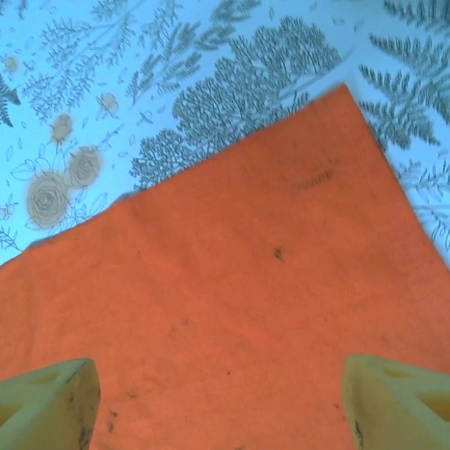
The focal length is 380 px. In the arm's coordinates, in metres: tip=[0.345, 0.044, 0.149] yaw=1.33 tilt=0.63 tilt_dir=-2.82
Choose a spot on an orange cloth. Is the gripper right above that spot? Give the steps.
Orange cloth: at (220, 294)
Where the gripper would land: (303, 309)
Error right in the image ≈ -0.051 m
Error up in the image ≈ 0.008 m
Image right, in the arm's axes = (cos(yaw), sin(yaw)) = (cos(1.33), sin(1.33)) = (0.238, 0.971)
Image up, in the arm's axes = (-sin(yaw), cos(yaw)) = (-0.971, 0.238)
Move = error right × image right + error up × image up = -0.051 × (0.238, 0.971) + 0.008 × (-0.971, 0.238) = (-0.020, -0.048) m
Target = tip + move = (0.345, 0.044) + (-0.020, -0.048) = (0.325, -0.004) m
Length of the move = √((-0.020)² + (-0.048)²) = 0.052 m
Lined up (within 0.02 m)? 0.052 ≥ 0.02, so no
